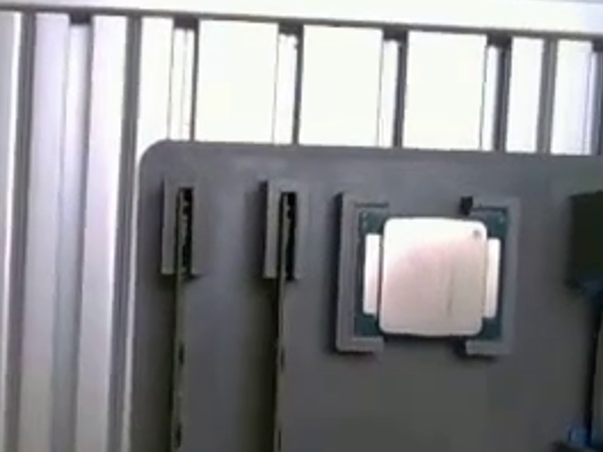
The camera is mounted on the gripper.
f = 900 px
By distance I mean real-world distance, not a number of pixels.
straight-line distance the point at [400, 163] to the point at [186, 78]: 8.7 cm.
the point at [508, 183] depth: 35.4 cm.
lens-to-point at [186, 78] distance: 34.8 cm.
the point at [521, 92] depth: 36.5 cm.
